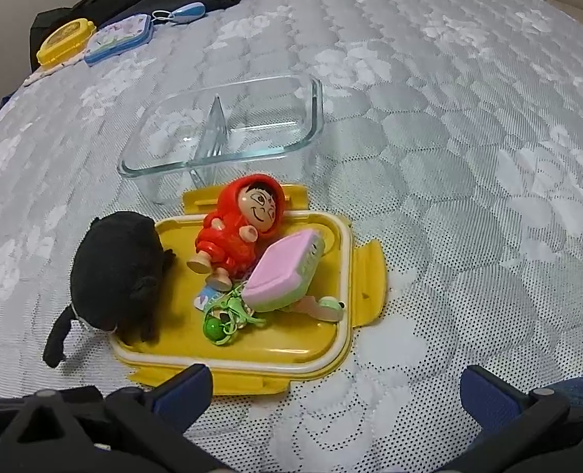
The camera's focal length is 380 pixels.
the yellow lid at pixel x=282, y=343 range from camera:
245 millimetres
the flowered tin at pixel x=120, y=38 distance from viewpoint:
656 millimetres
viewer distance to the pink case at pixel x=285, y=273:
222 millimetres
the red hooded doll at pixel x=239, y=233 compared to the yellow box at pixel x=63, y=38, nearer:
the red hooded doll
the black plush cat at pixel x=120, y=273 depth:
232 millimetres
